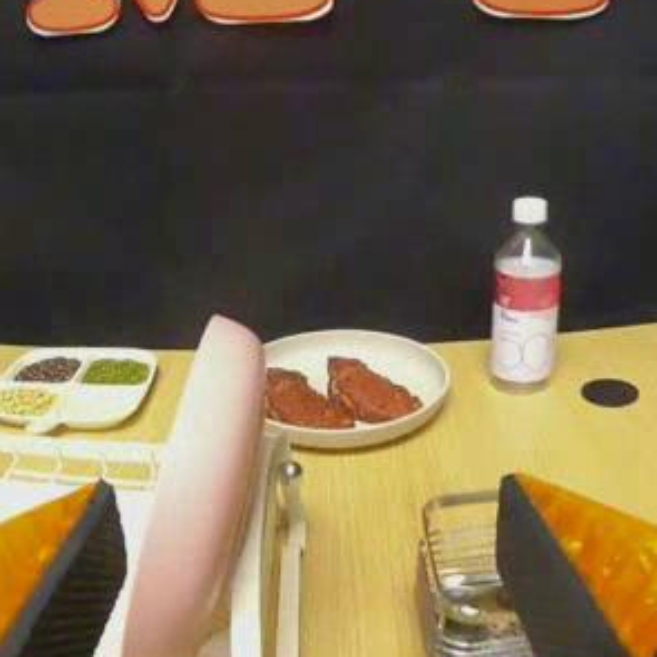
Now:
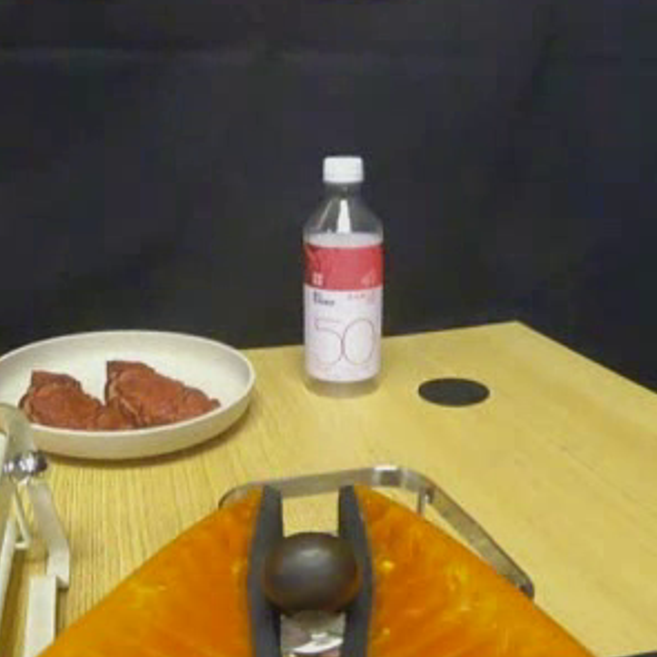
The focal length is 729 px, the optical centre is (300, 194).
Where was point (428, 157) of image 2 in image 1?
[606, 171]
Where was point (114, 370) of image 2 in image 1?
[334, 368]
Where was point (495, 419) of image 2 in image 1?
[638, 420]
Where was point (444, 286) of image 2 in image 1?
[616, 288]
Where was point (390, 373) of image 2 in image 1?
[560, 373]
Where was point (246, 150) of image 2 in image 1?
[443, 166]
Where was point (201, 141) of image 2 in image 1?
[409, 162]
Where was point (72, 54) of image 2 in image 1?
[292, 88]
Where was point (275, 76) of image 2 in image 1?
[469, 100]
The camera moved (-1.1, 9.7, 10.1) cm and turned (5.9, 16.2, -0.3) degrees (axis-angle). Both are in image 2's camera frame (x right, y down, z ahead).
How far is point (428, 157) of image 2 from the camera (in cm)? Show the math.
Same point in image 1: (606, 171)
Lens distortion: too large to triangulate
Estimated depth ≈ 71.0 cm
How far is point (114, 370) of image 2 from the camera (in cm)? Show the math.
Same point in image 1: (334, 368)
Lens distortion: too large to triangulate
Estimated depth ≈ 52.7 cm
